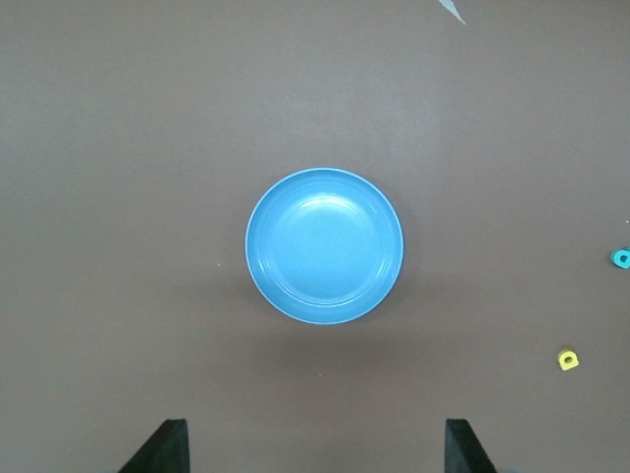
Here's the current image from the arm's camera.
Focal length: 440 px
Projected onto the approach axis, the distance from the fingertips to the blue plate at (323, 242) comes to 401 mm.
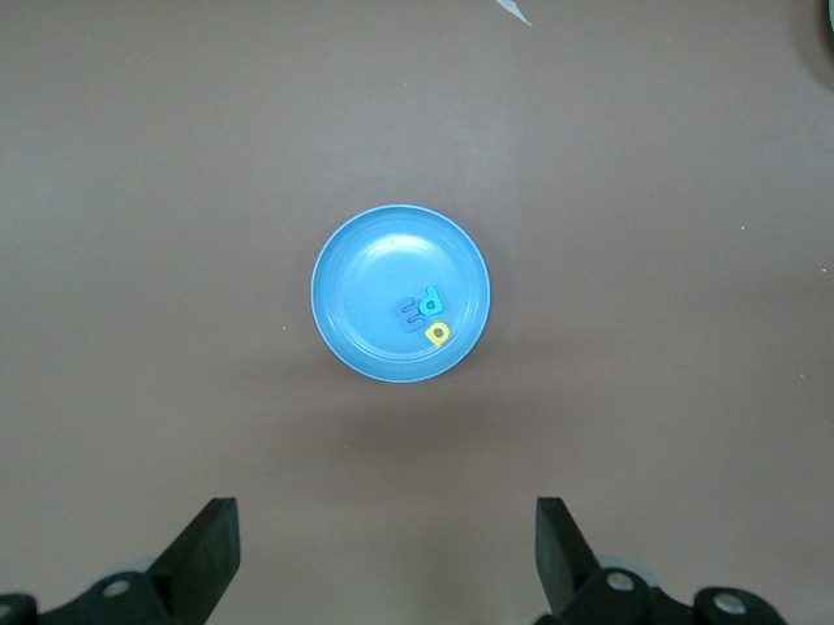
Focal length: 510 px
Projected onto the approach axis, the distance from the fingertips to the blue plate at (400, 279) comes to 413 mm.
